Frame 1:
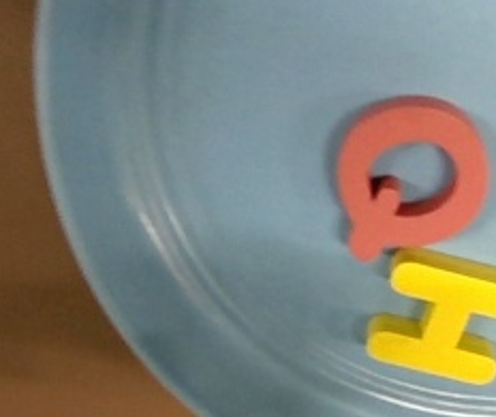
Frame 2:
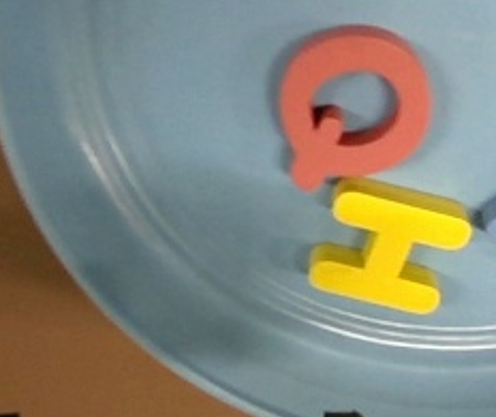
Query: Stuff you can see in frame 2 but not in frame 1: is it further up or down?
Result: Down
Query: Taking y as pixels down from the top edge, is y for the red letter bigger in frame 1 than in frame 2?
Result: Yes
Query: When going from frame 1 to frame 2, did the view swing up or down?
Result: Down
